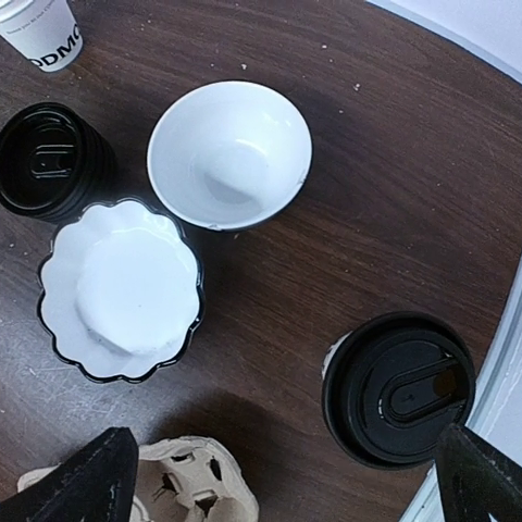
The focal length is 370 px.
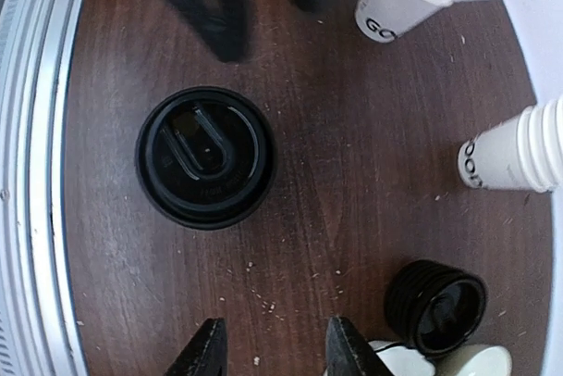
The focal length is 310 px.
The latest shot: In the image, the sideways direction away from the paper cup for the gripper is left.
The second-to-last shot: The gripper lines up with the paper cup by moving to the left.
